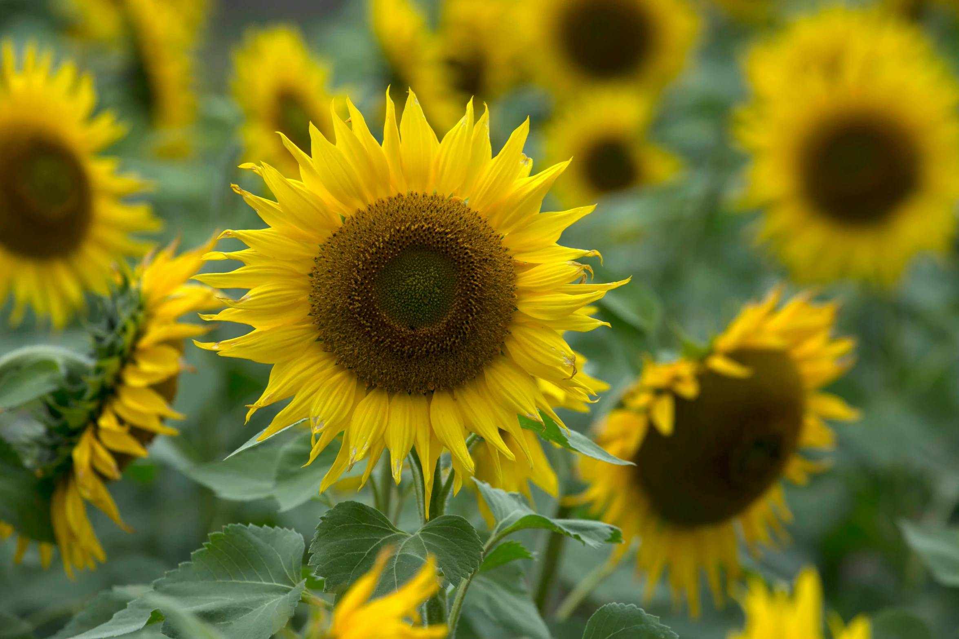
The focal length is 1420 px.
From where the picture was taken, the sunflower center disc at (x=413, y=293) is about 0.72 metres away.
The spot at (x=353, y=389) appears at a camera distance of 0.71 metres.
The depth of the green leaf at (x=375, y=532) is 0.69 metres.
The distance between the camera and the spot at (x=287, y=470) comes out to 0.77 metres.
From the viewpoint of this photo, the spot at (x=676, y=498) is 0.93 metres away.
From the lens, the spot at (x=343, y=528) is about 0.68 metres away.
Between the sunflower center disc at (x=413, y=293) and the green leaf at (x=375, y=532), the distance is 0.12 metres.
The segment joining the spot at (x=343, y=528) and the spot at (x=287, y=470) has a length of 0.10 metres.
